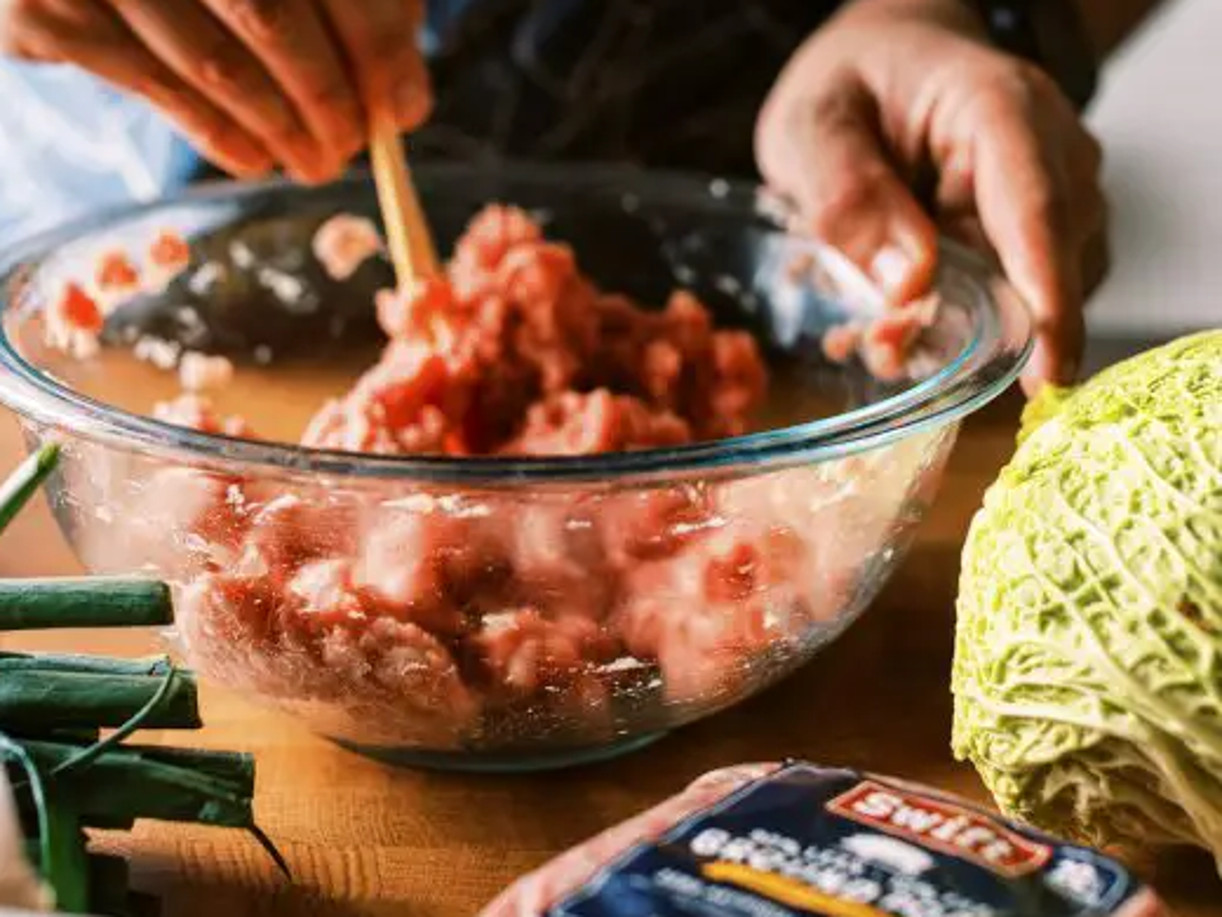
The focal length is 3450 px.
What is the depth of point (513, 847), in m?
0.730
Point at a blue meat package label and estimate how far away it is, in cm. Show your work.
Location: (849, 901)
Edges: (558, 901), (1122, 901)
Size in the image = 1122 - 558 = 564 px
Real size ~ 10.1 cm
Depth = focal length * real size / size in the image = 3450 * 10.1 / 564 = 61.8 cm
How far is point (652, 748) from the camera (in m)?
0.775
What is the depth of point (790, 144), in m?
0.922
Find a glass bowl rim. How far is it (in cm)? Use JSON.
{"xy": [478, 471], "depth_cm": 70.8}
